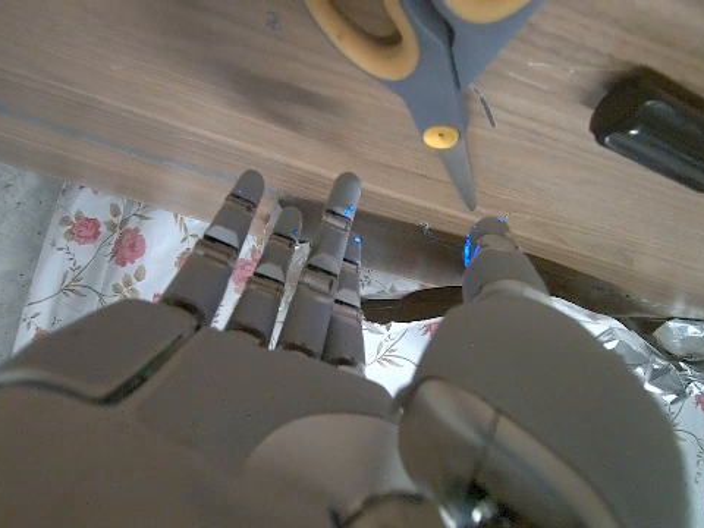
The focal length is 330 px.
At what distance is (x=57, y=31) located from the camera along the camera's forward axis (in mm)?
169

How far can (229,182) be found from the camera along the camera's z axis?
13.39 inches

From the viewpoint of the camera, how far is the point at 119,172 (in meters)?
0.394

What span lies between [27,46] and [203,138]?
10.8 centimetres

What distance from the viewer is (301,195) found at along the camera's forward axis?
32.7 centimetres

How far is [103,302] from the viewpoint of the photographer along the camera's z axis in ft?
1.751

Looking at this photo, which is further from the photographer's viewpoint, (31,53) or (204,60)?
(31,53)

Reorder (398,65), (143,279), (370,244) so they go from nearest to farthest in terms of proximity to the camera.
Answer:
(398,65)
(370,244)
(143,279)

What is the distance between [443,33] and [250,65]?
100 millimetres

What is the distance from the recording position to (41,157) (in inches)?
16.27

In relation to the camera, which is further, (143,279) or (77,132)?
(143,279)

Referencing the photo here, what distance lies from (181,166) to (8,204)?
501 mm

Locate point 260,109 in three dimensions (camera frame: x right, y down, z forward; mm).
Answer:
(-57, -88, 199)

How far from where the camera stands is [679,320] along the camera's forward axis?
0.432m

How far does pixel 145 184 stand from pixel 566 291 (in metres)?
0.561

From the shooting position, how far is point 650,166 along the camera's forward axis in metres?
0.141

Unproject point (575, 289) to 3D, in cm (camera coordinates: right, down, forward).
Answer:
(26.9, 3.0, 41.8)
